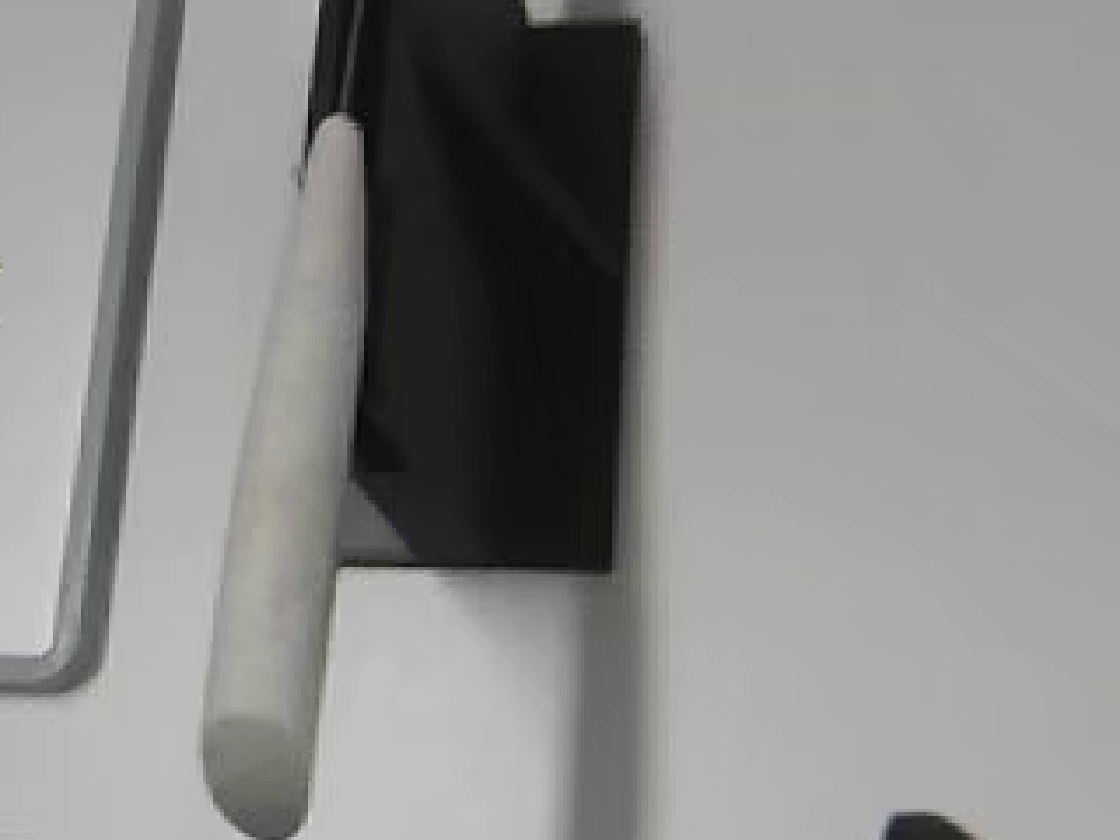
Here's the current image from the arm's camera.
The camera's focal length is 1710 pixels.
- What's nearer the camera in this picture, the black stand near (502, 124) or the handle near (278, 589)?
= handle
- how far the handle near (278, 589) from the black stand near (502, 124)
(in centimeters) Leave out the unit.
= 14.7
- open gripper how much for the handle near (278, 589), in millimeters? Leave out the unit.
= 18
